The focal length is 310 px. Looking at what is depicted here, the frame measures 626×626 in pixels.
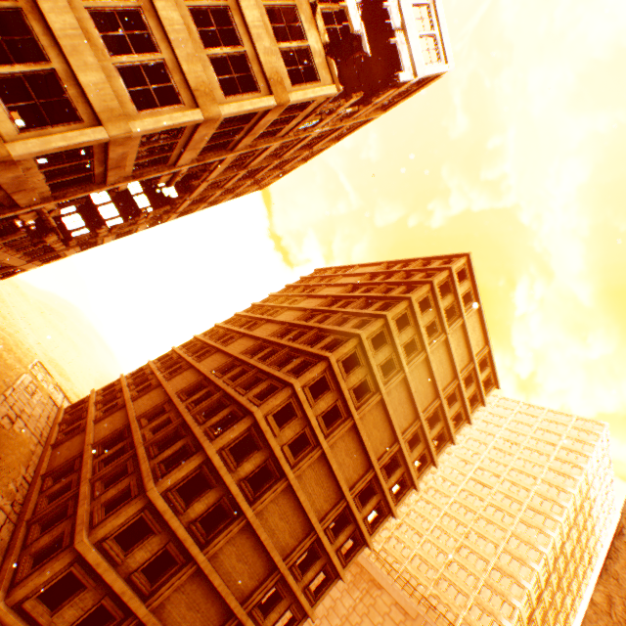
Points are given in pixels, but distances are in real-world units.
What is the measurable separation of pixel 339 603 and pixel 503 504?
32812mm

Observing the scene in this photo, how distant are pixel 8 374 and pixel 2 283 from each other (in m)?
37.6

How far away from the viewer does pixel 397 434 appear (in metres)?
25.0

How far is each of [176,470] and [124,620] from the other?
7042mm

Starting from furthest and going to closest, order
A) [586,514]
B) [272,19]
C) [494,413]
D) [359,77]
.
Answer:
[494,413] → [586,514] → [359,77] → [272,19]

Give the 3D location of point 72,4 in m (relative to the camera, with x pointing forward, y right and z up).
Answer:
(8.48, -6.51, 8.37)

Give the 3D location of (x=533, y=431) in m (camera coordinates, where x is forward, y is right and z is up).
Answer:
(65.44, 46.11, -24.85)

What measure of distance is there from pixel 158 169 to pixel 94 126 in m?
5.41

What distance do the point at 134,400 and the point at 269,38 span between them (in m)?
28.1

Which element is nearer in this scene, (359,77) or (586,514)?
(359,77)

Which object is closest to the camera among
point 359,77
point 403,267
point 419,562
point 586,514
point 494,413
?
point 359,77

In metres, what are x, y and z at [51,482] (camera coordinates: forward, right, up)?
(20.16, -16.85, -10.93)

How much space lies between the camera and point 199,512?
665 inches

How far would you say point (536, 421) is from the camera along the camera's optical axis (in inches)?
2643

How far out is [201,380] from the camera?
85.7ft

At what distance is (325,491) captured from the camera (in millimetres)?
21719

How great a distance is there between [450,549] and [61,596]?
56413 millimetres

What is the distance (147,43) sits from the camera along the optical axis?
11.5m

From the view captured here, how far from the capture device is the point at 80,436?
25.1 meters

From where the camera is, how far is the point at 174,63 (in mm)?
9938

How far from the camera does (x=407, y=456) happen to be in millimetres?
25859

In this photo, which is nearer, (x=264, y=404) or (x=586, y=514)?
(x=264, y=404)

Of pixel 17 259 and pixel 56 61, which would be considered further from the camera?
pixel 17 259
